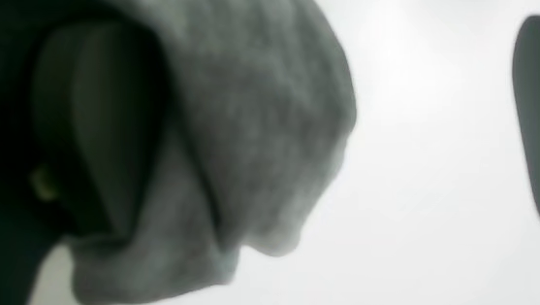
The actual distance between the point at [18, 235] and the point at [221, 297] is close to 12 centimeters.
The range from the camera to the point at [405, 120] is 19 centimeters.
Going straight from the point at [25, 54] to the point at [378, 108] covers 13 centimeters.
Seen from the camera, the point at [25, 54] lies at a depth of 8 centimeters.
